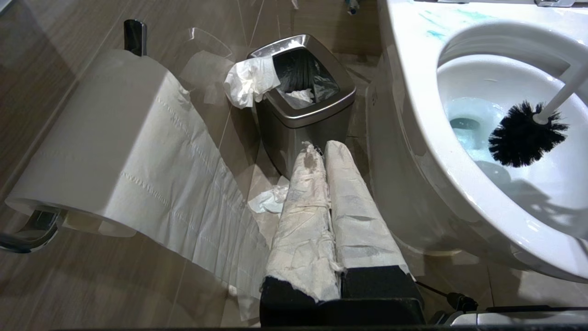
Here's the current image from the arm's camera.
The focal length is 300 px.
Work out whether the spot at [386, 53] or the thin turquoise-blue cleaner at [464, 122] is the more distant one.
thin turquoise-blue cleaner at [464, 122]

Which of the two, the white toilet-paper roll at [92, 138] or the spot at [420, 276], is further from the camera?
spot at [420, 276]

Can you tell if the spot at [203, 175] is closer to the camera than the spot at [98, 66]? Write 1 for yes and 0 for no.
0

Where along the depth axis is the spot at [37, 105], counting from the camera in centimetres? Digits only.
20.6

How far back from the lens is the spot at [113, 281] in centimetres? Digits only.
29.9

